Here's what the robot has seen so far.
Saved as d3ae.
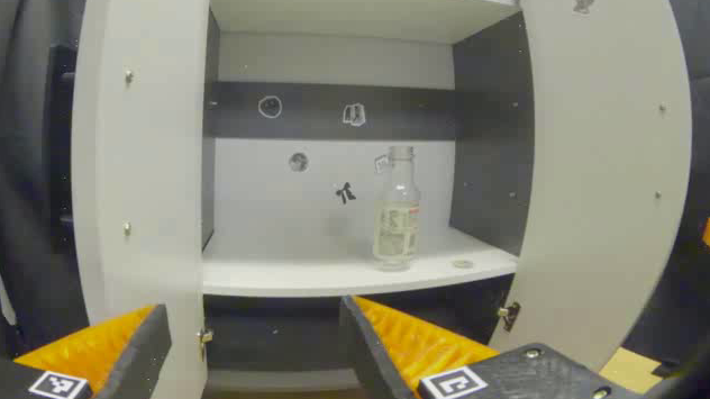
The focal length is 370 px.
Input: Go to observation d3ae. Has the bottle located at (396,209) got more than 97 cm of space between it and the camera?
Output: no
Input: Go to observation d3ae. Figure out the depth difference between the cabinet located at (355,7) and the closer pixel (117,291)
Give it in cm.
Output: 35
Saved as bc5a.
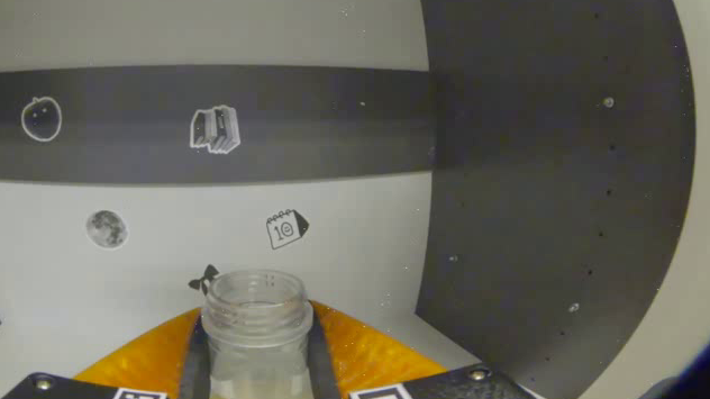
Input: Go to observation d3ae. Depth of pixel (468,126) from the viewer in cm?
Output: 72
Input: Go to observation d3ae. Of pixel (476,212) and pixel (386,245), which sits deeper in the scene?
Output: pixel (476,212)
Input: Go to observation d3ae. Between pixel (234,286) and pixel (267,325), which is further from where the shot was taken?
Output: pixel (267,325)
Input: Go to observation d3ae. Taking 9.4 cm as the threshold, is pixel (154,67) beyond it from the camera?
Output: yes
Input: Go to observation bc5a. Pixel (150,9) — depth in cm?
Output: 25
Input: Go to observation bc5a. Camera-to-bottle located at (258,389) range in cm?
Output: 11
